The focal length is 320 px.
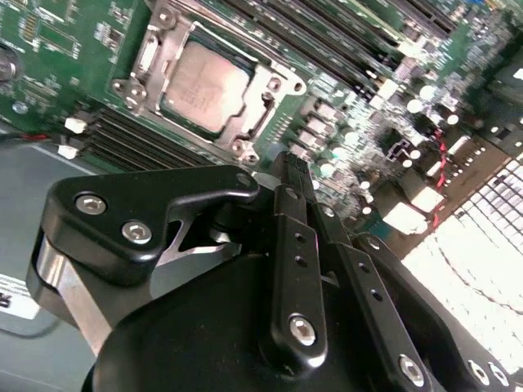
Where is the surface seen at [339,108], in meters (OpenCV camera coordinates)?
(0.049, -0.054, 0.201)

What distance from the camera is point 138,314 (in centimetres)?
6.1

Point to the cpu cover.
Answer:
[264,103]

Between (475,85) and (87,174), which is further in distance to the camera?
(87,174)

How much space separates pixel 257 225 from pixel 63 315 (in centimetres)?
6.2

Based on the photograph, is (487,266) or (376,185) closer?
(487,266)

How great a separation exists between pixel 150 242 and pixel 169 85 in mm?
142

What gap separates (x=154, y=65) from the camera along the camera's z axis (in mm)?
185

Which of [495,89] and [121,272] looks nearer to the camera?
[121,272]

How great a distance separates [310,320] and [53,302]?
64 millimetres

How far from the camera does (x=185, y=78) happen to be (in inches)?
7.36

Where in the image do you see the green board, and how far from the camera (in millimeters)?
(66, 49), 188 millimeters

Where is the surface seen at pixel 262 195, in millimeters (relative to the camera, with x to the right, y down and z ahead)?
(1, 1, 122)

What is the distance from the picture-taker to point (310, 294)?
7.5cm

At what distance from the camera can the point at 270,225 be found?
0.336 feet

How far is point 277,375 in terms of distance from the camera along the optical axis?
0.199ft

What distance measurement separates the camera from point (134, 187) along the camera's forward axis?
0.285ft

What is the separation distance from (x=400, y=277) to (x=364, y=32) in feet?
0.444

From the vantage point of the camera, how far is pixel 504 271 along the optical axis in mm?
156
